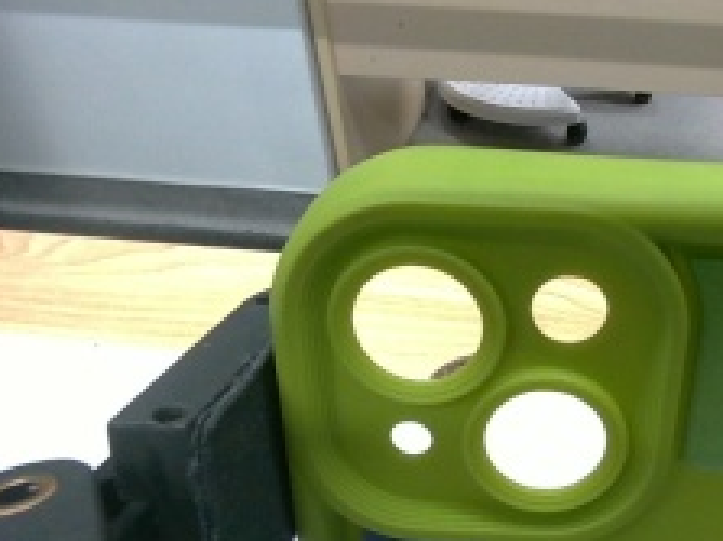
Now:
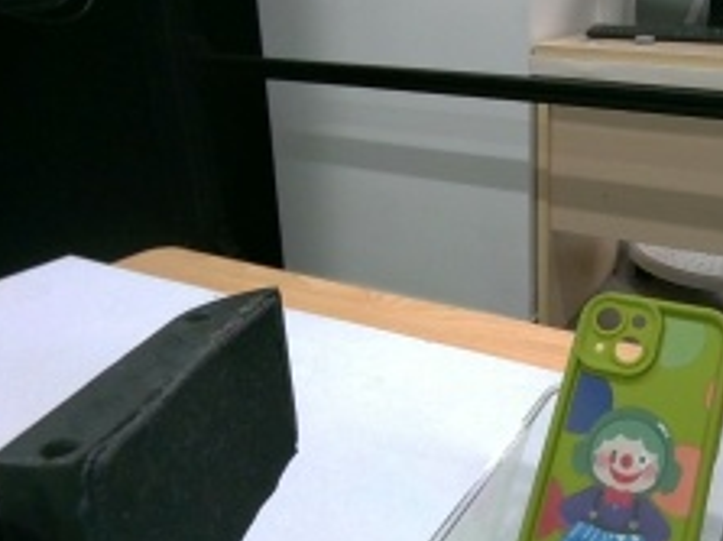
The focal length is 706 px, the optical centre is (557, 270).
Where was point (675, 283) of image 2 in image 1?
[496, 121]
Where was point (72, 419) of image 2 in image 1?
on the gripper
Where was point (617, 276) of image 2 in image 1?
[429, 121]
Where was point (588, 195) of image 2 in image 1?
[379, 26]
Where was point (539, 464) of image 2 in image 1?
out of view
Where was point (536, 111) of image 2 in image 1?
out of view
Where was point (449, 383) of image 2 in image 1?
hidden
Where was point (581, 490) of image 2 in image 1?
out of view
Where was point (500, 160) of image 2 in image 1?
out of view
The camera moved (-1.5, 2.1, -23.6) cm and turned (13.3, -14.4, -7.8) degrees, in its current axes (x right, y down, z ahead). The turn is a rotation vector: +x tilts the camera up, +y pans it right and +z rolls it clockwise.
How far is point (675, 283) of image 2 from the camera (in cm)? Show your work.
Same point in image 1: (496, 121)
Lens distortion: small
Without the rotation = (496, 121) rotated by (-13.3, 14.4, 7.8) degrees = (684, 292)
Shift in x = 684 − 675 = 9 px, too small to triangulate
Estimated depth ≈ 211.0 cm
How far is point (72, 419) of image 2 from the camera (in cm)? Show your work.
Same point in image 1: it moves with the camera, so can't triangulate
Estimated depth ≈ 6.3 cm
